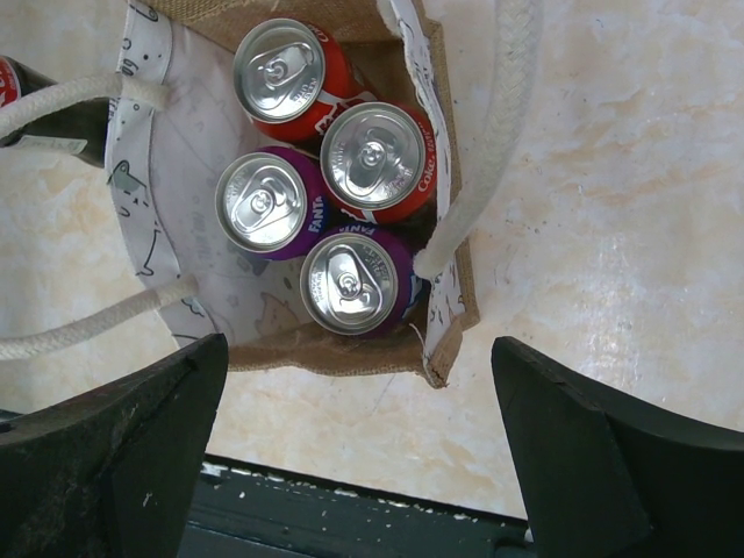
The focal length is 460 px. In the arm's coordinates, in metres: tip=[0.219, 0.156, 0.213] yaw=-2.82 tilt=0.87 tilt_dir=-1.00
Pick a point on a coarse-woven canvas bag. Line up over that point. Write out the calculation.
Coarse-woven canvas bag: at (169, 154)
Going straight down, the gripper lands at: (419, 312)
Offset right in the picture: about -0.147 m
Offset up in the picture: about 0.091 m
Picture right, in the arm's axes = (cos(yaw), sin(yaw)) = (cos(-2.82), sin(-2.82)) = (-0.949, -0.316)
Picture up, in the arm's axes = (-sin(yaw), cos(yaw)) = (0.316, -0.949)
Move = offset right * picture right + offset up * picture up = -0.147 * (-0.949, -0.316) + 0.091 * (0.316, -0.949) = (0.168, -0.040) m
Target = tip + move = (0.219, 0.156) + (0.168, -0.040) = (0.387, 0.116) m
Length of the move = sqrt(0.168^2 + (-0.040)^2) = 0.173 m
Lined up already (within 0.02 m)? 0.173 >= 0.02, so no
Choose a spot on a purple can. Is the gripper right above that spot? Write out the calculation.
Purple can: at (272, 204)
Going straight down, the gripper lands at: (419, 312)
Offset right in the picture: about -0.075 m
Offset up in the picture: about 0.059 m
Picture right, in the arm's axes = (cos(yaw), sin(yaw)) = (cos(-2.82), sin(-2.82)) = (-0.949, -0.316)
Picture up, in the arm's axes = (-sin(yaw), cos(yaw)) = (0.316, -0.949)
Move = offset right * picture right + offset up * picture up = -0.075 * (-0.949, -0.316) + 0.059 * (0.316, -0.949) = (0.090, -0.032) m
Target = tip + move = (0.219, 0.156) + (0.090, -0.032) = (0.309, 0.124) m
Length of the move = sqrt(0.090^2 + (-0.032)^2) = 0.096 m
Lined up (within 0.02 m)? 0.096 >= 0.02, so no
